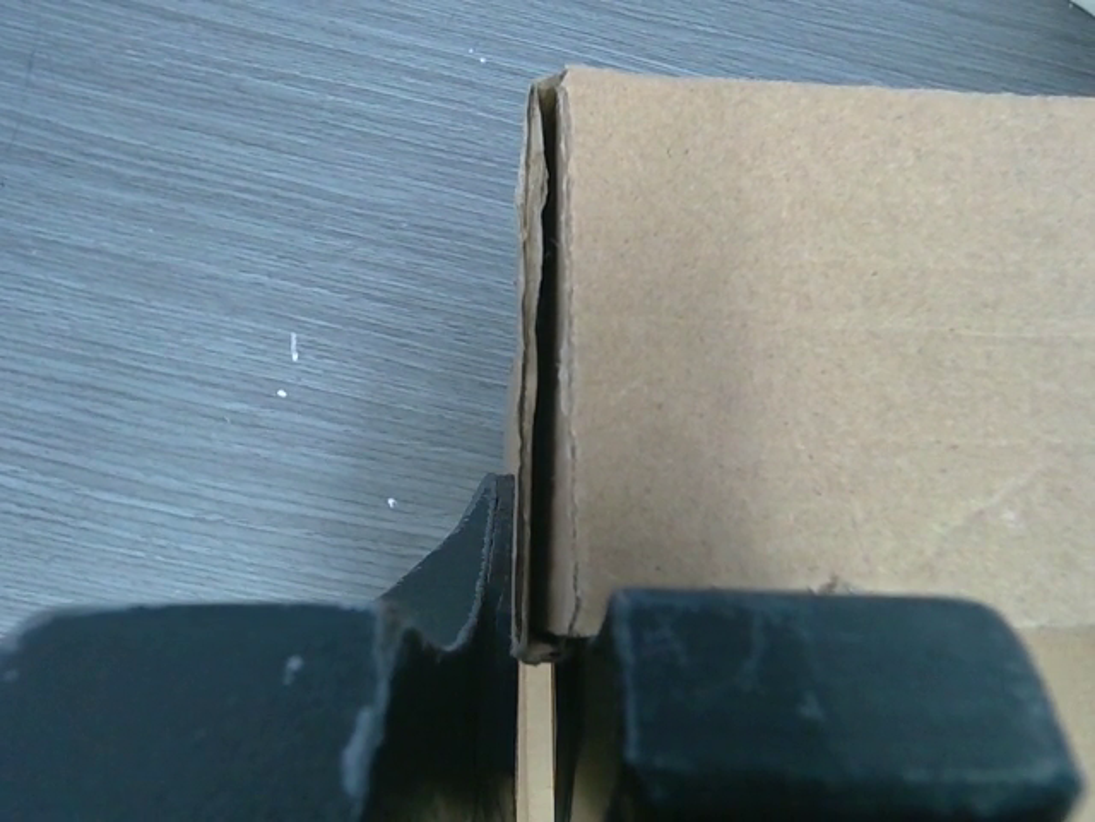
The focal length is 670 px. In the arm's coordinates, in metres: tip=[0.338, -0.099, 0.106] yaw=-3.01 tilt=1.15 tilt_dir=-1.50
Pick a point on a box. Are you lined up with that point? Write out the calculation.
Box: at (808, 358)
Going straight down, the gripper lands at: (534, 497)
Error right in the image ≈ 0.016 m
Error up in the image ≈ 0.000 m
Image right, in the arm's axes = (cos(yaw), sin(yaw)) = (cos(-3.01), sin(-3.01)) = (-0.991, -0.131)
Image up, in the arm's axes = (-sin(yaw), cos(yaw)) = (0.131, -0.991)
Move = error right × image right + error up × image up = 0.016 × (-0.991, -0.131) + 0.000 × (0.131, -0.991) = (-0.016, -0.002) m
New position = tip + move = (0.338, -0.099) + (-0.016, -0.002) = (0.322, -0.101) m
Length of the move = √((-0.016)² + (-0.002)²) = 0.016 m
Lined up (within 0.02 m)? 0.016 < 0.02, so yes
